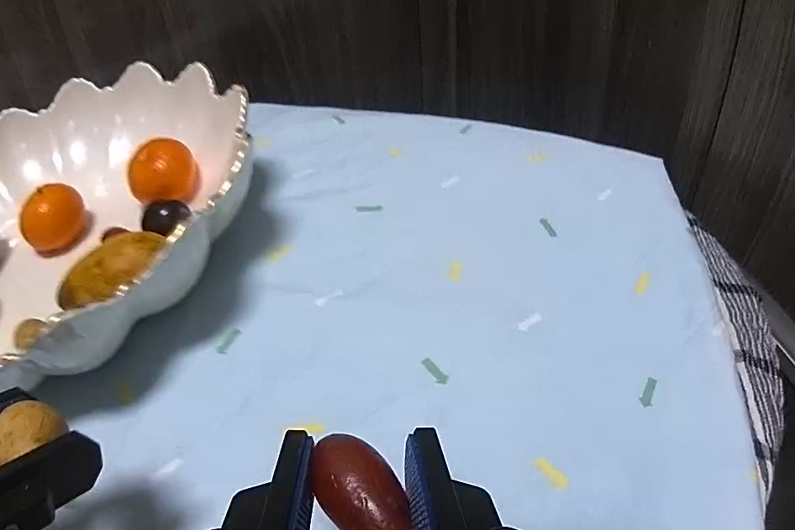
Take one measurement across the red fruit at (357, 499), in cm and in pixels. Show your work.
True size ≈ 1.8 cm
Endpoints: (332, 521), (393, 470)
Apparent size = √((393 - 332)² + (521 - 470)²) = 80 px
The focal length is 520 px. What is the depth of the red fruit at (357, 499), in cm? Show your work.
Distance = focal length × true size / apparent size = 520 × 1.8 / 80 = 11.7 cm
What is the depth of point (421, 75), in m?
0.610
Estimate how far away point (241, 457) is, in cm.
20.3
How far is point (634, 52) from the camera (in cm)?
32.6
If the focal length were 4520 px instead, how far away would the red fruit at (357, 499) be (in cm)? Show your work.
Distance = focal length × true size / apparent size = 4520 × 1.8 / 80 = 101.7 cm
